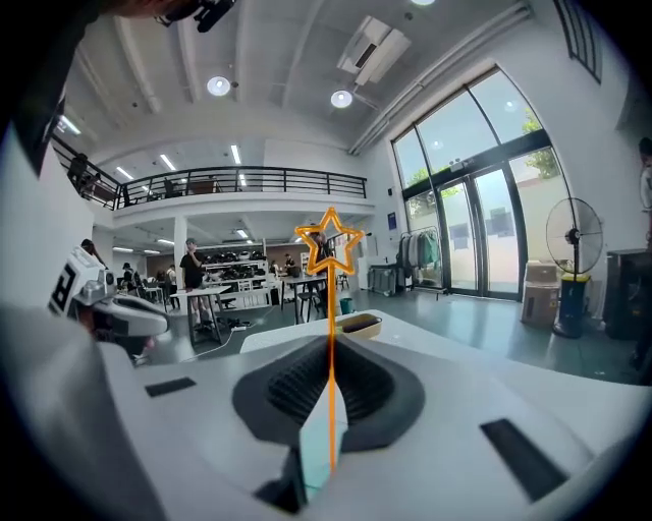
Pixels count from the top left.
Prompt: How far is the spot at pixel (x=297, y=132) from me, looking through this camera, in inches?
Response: 168.3 inches, roughly.

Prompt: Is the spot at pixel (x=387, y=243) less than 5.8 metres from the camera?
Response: Yes.

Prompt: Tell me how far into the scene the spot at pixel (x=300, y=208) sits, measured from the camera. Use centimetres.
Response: Close to 393.7 centimetres.

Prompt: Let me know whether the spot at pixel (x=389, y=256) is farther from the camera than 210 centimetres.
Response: Yes.

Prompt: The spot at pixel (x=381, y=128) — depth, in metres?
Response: 3.707 metres from the camera.

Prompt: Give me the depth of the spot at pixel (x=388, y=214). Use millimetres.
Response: Estimated at 4325 millimetres.

